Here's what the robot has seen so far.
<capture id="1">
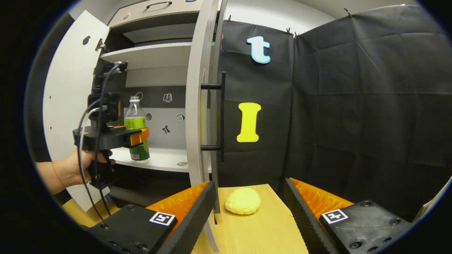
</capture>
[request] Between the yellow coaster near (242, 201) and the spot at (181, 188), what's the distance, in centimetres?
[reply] 29.5 cm
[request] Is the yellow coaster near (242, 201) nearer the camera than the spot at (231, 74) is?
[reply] yes
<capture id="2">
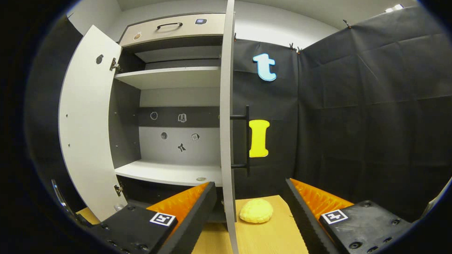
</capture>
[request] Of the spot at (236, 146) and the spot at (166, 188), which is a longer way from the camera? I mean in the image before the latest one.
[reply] the spot at (236, 146)
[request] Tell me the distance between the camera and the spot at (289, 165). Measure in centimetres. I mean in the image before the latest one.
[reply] 105.6 cm
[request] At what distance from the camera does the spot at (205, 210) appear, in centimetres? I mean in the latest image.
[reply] 11.3 cm
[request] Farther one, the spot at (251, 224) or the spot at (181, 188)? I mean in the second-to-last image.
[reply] the spot at (181, 188)
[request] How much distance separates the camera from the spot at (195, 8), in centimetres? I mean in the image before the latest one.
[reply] 35.6 cm
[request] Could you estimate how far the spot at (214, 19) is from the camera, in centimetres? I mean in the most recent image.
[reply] 46.1 cm
